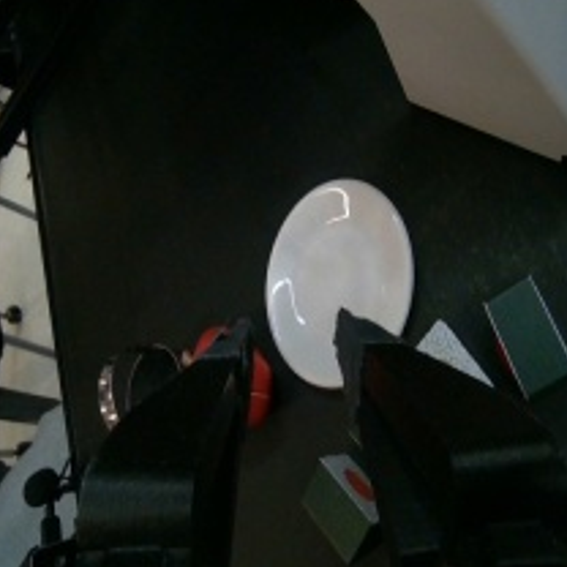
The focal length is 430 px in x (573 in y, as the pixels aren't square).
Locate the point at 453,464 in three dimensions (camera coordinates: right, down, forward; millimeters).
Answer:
(29, 23, 72)

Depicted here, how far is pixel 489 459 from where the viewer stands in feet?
0.24

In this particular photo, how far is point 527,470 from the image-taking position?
0.07 m

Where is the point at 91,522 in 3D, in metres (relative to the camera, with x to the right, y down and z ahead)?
(-0.032, 0.030, 0.069)

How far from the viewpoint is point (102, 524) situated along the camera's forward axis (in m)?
0.07

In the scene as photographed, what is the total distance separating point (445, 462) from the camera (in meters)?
0.07

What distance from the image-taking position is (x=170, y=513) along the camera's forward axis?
0.07 meters

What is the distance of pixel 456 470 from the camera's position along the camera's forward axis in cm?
7.1

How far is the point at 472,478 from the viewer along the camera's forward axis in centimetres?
7.1

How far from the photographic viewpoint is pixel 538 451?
0.07 m

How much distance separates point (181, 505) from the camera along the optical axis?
0.230ft
